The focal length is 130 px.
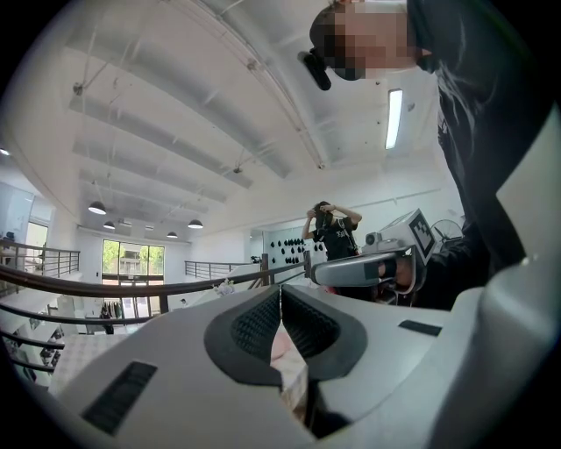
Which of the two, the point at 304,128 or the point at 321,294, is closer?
the point at 321,294

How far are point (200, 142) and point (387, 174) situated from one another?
444.9 cm

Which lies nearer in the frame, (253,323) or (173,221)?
(253,323)

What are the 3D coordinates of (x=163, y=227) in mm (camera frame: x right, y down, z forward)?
(-5541, 262, 5092)

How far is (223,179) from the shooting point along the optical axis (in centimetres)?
393.2

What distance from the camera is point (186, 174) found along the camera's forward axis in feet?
11.106

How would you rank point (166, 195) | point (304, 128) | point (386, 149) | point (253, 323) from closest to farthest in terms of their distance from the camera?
1. point (253, 323)
2. point (304, 128)
3. point (386, 149)
4. point (166, 195)

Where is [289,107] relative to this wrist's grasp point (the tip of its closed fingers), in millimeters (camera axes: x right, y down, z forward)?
(141, -1877, 1605)

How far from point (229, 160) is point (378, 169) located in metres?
3.836

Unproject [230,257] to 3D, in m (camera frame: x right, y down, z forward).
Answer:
(-1.846, 1.324, 4.702)

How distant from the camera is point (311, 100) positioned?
168.1cm

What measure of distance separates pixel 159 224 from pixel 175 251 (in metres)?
1.541

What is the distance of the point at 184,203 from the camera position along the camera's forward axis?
4.429m

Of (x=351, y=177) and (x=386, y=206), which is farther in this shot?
(x=351, y=177)

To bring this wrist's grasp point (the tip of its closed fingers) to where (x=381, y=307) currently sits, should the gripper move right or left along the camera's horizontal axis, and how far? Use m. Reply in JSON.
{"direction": "right", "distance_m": 0.046}

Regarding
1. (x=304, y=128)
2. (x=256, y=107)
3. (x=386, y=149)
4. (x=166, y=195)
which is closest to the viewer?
(x=256, y=107)

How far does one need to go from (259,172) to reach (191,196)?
272.0cm

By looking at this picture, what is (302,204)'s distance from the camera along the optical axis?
3555mm

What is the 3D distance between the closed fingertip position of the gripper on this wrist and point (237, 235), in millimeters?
4867

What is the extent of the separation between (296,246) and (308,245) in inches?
22.84

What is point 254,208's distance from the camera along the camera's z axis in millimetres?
4353

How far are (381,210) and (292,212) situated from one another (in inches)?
88.75

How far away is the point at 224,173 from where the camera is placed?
3.345m

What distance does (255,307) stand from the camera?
0.227 ft

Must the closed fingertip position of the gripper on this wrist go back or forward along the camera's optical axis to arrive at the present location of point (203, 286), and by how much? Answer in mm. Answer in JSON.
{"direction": "forward", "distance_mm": 834}

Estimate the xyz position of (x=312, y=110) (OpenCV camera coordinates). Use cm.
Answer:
(56.1, -195.7, 187.1)

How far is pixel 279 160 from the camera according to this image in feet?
10.931
